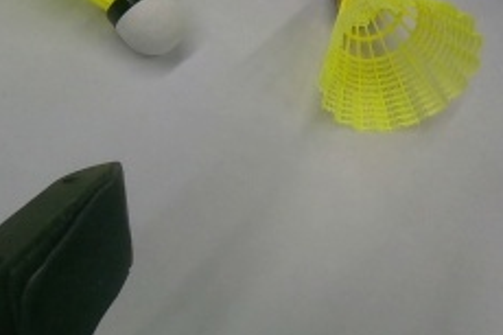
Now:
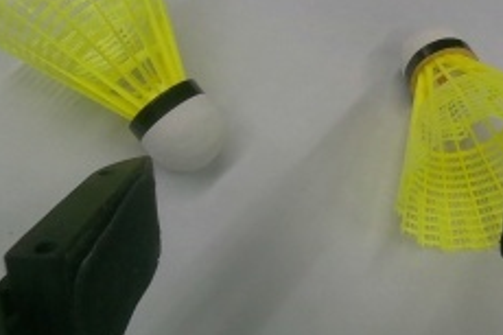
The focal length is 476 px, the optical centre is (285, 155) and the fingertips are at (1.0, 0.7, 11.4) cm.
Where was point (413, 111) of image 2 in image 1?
[336, 19]
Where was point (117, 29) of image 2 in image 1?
out of view
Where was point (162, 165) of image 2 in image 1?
[132, 47]
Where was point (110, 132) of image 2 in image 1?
[88, 21]
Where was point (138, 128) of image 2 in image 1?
[114, 14]
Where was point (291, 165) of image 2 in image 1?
[239, 59]
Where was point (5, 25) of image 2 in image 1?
out of view
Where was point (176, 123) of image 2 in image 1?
[146, 8]
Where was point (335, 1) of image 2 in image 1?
out of view
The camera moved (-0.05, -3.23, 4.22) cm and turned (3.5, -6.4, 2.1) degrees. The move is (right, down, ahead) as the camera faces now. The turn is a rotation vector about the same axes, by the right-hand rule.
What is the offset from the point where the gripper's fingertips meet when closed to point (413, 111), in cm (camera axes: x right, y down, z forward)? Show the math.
In image 1: (336, 19)
Lens distortion: small
Without the rotation = (336, 19) rotated by (-3.5, 6.4, -2.1) degrees = (385, 45)
Disparity in y = 45 - 111 = -66 px
Pixels from centre = 45 - 155 = -110 px
Depth = (focal length * move down - pixels from centre * move ahead) / disparity = (476 * (-3.23) - (-110) * 4.22) / (-66) = (-1537.48 - (-464.2)) / (-66) = -1073.28 / (-66) = 16.3 cm
Right of the camera = (x - centre x) * depth / focal length = (413 - 285) * 16.3 / 476 = 4.4 cm
Down from the camera = (y - centre y) * depth / focal length = (111 - 155) * 16.3 / 476 = -1.5 cm
Offset = (right, down, depth) - fingertips = (4.4, -1.5, 16.3) - (1.0, 0.7, 11.4) = (3.4, -2.2, 4.9) cm
Between the fingers? no
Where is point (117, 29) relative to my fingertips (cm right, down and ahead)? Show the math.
In image 1: out of view, so can't triangulate
Depth by eye: about 14.2 cm
Right of the camera = (x - centre x) * depth / focal length = (117 - 285) * 14.2 / 476 = -5.0 cm
Down from the camera = (y - centre y) * depth / focal length = (29 - 155) * 14.2 / 476 = -3.8 cm
Offset = (right, down, depth) - fingertips = (-5.0, -3.8, 14.2) - (1.0, 0.7, 11.4) = (-6.0, -4.5, 2.8) cm
Between the fingers? no
